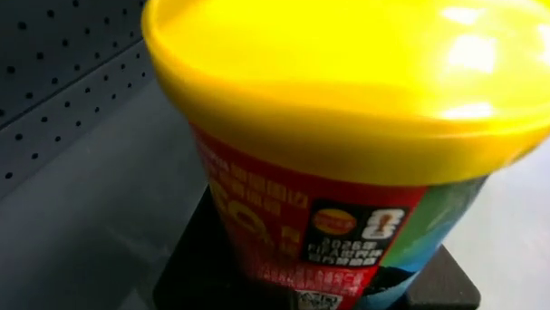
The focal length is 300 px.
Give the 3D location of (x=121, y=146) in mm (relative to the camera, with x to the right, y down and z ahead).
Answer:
(-159, -9, 311)

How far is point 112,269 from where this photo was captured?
22.5 cm

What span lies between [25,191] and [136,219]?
110mm

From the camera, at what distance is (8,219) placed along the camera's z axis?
249 millimetres

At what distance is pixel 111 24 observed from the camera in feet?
1.037

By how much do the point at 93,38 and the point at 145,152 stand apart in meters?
0.125

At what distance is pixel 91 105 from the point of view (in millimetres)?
320

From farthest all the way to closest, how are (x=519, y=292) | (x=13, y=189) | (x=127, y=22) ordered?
(x=127, y=22) → (x=13, y=189) → (x=519, y=292)

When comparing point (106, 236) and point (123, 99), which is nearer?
point (106, 236)

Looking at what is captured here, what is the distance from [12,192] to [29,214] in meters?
0.034

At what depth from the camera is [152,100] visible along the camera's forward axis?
36.4 centimetres

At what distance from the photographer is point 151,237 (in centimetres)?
24.3

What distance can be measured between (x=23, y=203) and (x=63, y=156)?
5.8cm

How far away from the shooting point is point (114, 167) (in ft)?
0.957

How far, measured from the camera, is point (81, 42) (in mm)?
290

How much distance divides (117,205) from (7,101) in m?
0.122

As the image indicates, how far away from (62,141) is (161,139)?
0.315ft

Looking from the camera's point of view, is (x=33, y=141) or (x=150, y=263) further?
(x=33, y=141)

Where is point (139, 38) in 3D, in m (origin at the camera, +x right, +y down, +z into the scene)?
(-0.160, -0.137, 0.354)

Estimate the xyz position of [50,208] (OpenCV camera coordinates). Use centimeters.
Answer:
(-19.5, 4.7, 25.7)

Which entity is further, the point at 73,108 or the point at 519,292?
the point at 73,108

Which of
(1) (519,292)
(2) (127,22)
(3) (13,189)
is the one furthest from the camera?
(2) (127,22)

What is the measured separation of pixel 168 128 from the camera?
0.330m
